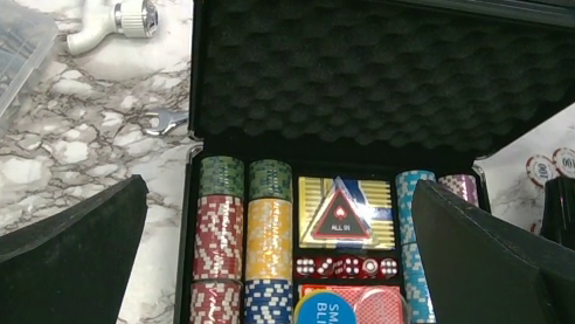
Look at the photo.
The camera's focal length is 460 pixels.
How deep is the white pipe fitting relative to the fingertips, in the gripper's pointing direction?
[A] 131 cm
[B] 29 cm
[C] 62 cm
[D] 14 cm
Answer: [B]
Which way must you shift to be aligned with the blue disc at (326, 321): left or right?
[A] left
[B] right
Answer: [B]
To grab the white pipe fitting, do I steer left or right?
[A] left
[B] right
Answer: [A]
Question for the scene: gripper goes 2 cm ahead in its facing direction — is the blue disc at (326, 321) still beyond it?
[A] No
[B] Yes
Answer: [B]
